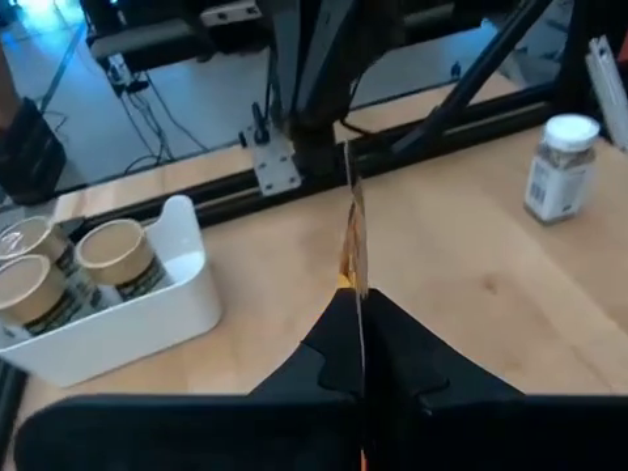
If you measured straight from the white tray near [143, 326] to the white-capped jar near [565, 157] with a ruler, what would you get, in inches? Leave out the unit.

16.7

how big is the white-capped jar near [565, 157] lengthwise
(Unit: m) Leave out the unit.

0.112

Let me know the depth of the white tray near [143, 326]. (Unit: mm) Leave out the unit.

385

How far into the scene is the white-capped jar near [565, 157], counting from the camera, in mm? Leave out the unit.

399

